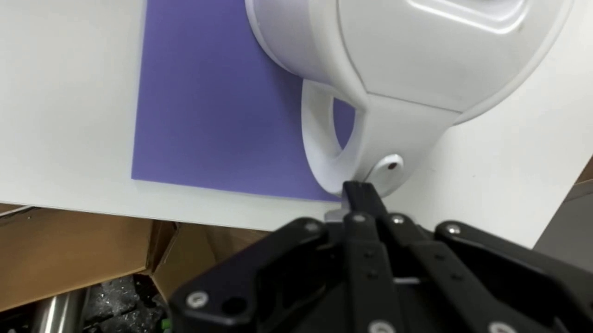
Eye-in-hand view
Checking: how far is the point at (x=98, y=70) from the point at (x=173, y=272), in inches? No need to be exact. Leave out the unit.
22

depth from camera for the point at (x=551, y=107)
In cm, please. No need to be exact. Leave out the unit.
40

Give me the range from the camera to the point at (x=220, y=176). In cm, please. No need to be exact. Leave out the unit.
34

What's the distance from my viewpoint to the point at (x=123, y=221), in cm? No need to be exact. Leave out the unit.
76

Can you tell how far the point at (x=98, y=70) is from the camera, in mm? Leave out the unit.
274

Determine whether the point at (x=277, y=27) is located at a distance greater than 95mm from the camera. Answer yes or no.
yes

